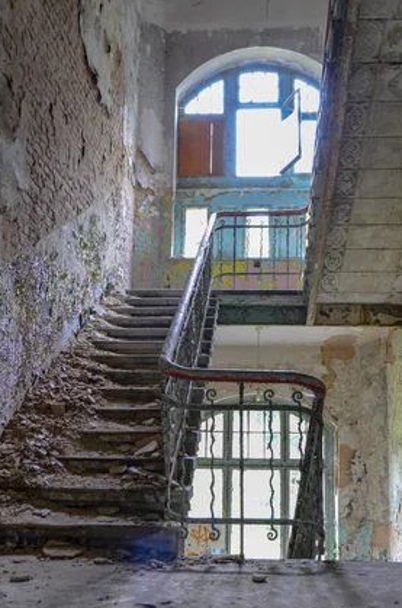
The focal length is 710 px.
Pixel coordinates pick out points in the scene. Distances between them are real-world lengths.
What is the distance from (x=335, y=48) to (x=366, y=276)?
2.72 meters

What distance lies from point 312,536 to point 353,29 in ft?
11.5

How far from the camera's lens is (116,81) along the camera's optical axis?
9.45m

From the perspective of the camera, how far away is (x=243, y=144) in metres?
12.0

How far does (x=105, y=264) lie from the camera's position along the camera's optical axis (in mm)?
8638

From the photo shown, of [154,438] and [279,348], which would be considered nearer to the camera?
[154,438]

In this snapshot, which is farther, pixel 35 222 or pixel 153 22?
pixel 153 22

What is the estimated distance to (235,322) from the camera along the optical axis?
8.32 meters

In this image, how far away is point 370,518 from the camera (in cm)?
956

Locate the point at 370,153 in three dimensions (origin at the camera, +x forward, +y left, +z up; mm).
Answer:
(5915, -1400, 1239)

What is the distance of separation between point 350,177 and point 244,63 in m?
6.82

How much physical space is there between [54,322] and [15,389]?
1150mm

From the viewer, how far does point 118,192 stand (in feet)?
31.4

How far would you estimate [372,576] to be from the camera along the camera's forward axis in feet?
10.6

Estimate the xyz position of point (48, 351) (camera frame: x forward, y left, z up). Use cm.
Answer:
(619, 133, -42)

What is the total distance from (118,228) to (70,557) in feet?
20.9

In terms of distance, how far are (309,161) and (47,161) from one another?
6.45m

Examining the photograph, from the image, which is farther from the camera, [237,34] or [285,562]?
[237,34]

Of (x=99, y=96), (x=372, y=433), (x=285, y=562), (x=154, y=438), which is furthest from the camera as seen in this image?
(x=372, y=433)

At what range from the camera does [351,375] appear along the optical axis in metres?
10.3

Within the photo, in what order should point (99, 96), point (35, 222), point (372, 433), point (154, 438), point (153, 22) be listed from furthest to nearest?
point (153, 22) > point (372, 433) > point (99, 96) > point (35, 222) > point (154, 438)

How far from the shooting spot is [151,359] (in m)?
6.45

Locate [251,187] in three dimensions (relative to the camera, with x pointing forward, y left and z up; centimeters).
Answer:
(1173, -83, 189)
